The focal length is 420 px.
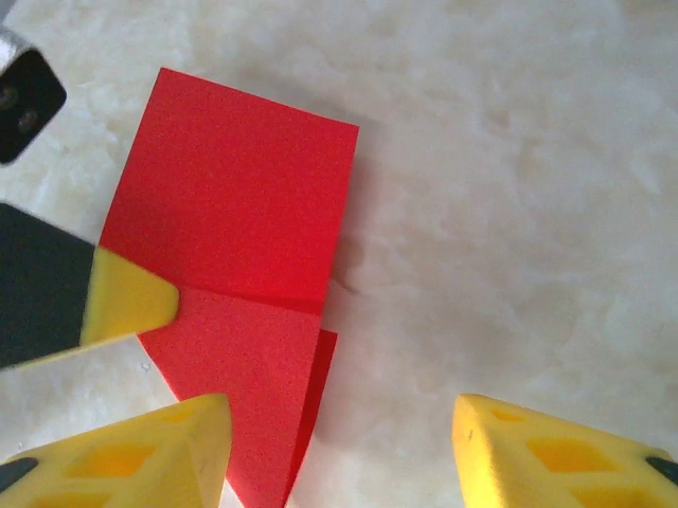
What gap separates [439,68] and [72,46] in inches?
14.23

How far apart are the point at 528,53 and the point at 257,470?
234 mm

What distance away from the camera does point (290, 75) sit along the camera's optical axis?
0.881ft

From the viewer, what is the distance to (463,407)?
8.5 centimetres

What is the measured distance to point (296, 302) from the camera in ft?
0.600

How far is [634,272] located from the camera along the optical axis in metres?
0.164

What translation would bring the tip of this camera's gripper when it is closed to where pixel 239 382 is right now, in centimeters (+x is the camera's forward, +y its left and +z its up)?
(7.9, 4.2, -1.6)

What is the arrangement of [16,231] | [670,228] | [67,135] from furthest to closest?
[67,135] → [670,228] → [16,231]

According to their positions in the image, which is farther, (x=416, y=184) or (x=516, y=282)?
(x=416, y=184)

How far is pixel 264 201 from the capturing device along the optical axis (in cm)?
18.9

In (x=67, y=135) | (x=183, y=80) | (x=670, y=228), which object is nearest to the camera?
(x=670, y=228)

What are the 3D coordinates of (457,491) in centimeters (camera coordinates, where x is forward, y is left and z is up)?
(16.5, -4.7, -9.3)

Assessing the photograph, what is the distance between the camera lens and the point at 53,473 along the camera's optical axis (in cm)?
6.0

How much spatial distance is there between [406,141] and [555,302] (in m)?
0.109

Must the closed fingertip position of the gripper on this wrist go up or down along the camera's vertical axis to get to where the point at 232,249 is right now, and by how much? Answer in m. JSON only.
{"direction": "up", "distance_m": 0.039}

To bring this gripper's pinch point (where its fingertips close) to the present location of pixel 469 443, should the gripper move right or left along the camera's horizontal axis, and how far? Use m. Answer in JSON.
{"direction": "right", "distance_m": 0.025}

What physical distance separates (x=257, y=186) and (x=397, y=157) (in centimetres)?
7.8

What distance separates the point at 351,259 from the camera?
214mm

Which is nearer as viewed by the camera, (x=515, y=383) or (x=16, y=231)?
(x=16, y=231)

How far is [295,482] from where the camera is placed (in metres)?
0.191

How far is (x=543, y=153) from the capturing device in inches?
7.55

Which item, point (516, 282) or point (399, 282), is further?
point (399, 282)

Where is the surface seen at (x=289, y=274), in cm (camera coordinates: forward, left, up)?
(18.6, 2.2, -0.7)

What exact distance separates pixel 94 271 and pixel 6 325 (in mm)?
30

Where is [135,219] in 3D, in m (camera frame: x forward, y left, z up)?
(0.178, 0.088, 0.017)

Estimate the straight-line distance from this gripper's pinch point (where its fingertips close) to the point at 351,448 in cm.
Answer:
10.6

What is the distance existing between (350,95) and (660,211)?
165mm
